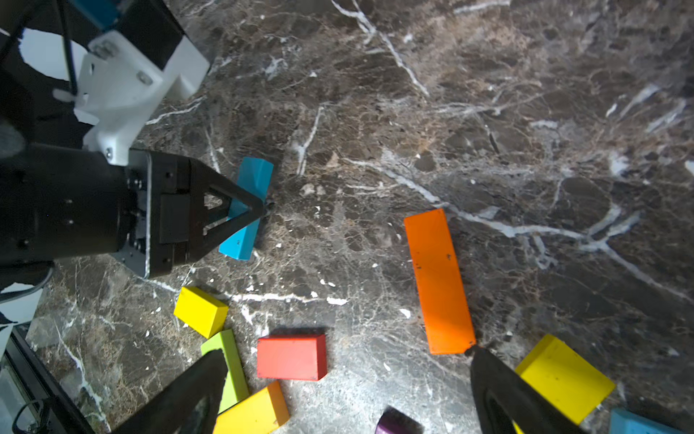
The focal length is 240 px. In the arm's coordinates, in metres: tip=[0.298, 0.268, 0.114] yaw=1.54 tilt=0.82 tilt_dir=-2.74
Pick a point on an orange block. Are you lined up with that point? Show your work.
Orange block: at (435, 263)
Spot straight below the gripper: (399, 329)
Gap right in the image ≈ 0.030 m
Gap up in the image ≈ 0.044 m
Image right, in the arm's axes = (cos(yaw), sin(yaw)) = (cos(1.54), sin(1.54)) = (0.031, 1.000)
Image up, in the arm's axes = (-sin(yaw), cos(yaw)) = (-1.000, 0.031)
Move = gap right * image right + gap up * image up = 0.030 * (0.031, 1.000) + 0.044 * (-1.000, 0.031) = (-0.043, 0.031) m
Target = tip + move = (0.298, 0.268) + (-0.043, 0.031) = (0.255, 0.299) m
Length of the move = sqrt((-0.043)^2 + 0.031^2) = 0.053 m
Lined up (within 0.02 m)? 0.053 >= 0.02, so no
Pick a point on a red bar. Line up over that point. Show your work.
Red bar: at (290, 356)
Spot straight below the gripper: (399, 329)
Gap right in the image ≈ -0.087 m
Gap up in the image ≈ -0.023 m
Image right, in the arm's axes = (cos(yaw), sin(yaw)) = (cos(1.54), sin(1.54)) = (0.031, 1.000)
Image up, in the arm's axes = (-sin(yaw), cos(yaw)) = (-1.000, 0.031)
Move = gap right * image right + gap up * image up = -0.087 * (0.031, 1.000) + (-0.023) * (-1.000, 0.031) = (0.020, -0.088) m
Target = tip + move = (0.298, 0.268) + (0.020, -0.088) = (0.318, 0.180) m
Length of the move = sqrt(0.020^2 + (-0.088)^2) = 0.090 m
Lined up already (within 0.02 m)? 0.090 >= 0.02, so no
